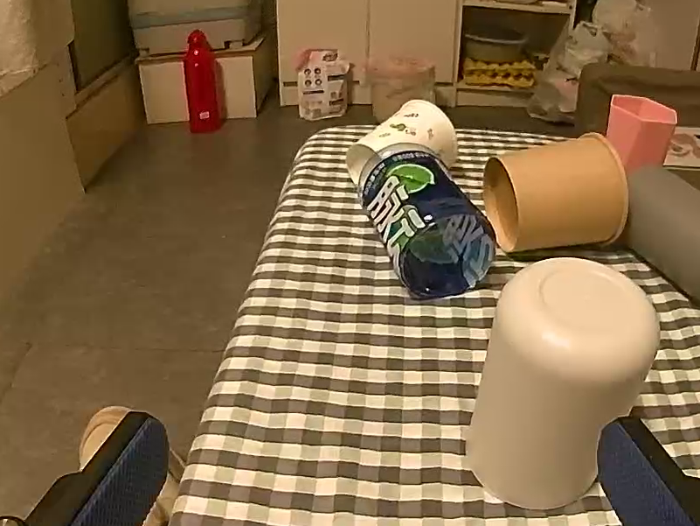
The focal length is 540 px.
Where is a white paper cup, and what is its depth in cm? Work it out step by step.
Position in the image: (418, 124)
Edges: (349, 148), (453, 128)
Size in pixels = √((453 - 349)² + (148 - 128)²) = 106 px
True size ≈ 9.4 cm
Depth = focal length × true size / size in pixels = 540 × 9.4 / 106 = 47.9 cm
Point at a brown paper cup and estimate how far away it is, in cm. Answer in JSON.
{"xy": [554, 195], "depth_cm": 35.9}
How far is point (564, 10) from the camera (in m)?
1.939
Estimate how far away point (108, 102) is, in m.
1.689
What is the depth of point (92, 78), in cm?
158.5
